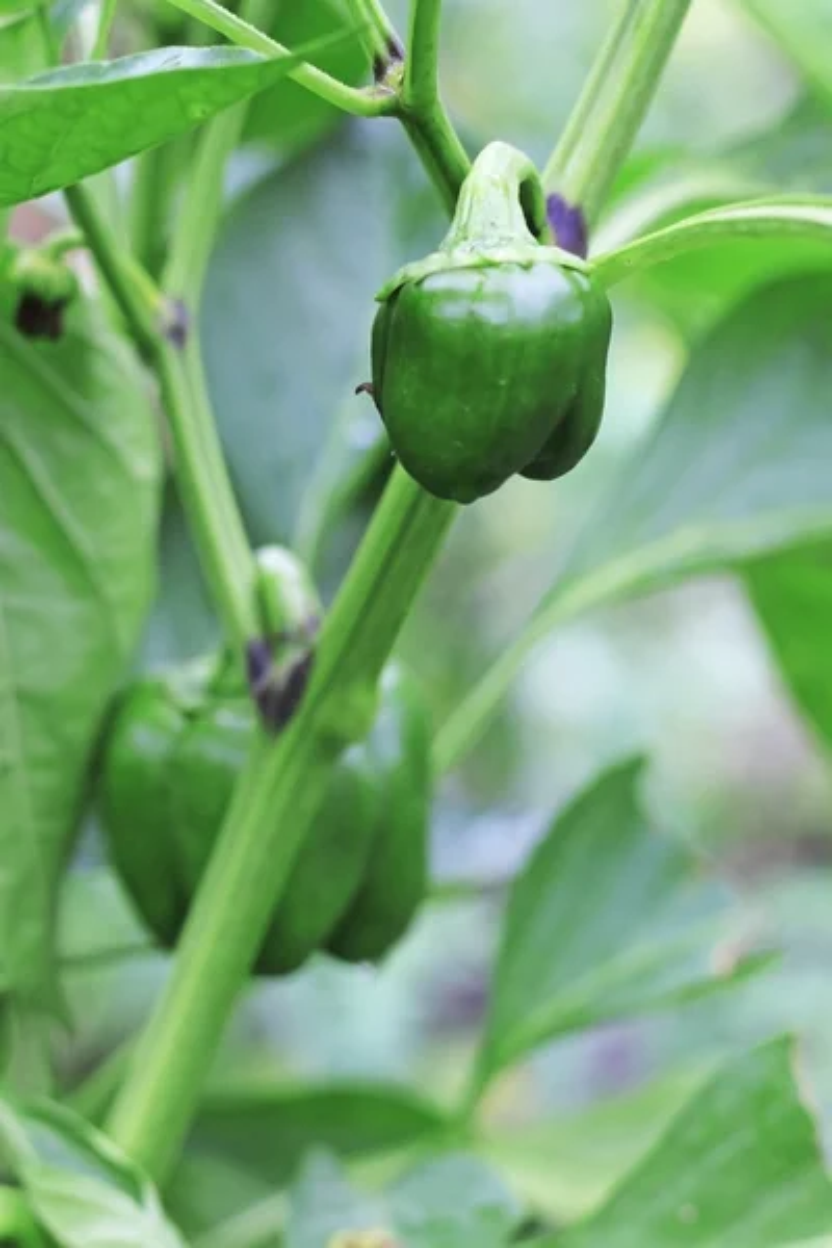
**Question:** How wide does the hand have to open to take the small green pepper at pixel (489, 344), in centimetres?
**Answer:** 3.7 cm

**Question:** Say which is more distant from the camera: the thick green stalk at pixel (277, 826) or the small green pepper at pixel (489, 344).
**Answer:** The thick green stalk

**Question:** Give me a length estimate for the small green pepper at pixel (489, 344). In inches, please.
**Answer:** 2.2 in

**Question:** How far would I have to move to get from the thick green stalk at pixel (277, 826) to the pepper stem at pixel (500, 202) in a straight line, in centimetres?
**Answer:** 15.3 cm

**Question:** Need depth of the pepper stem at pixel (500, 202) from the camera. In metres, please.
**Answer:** 0.402 m

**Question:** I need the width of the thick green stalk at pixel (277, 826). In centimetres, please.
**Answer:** 1.5 cm

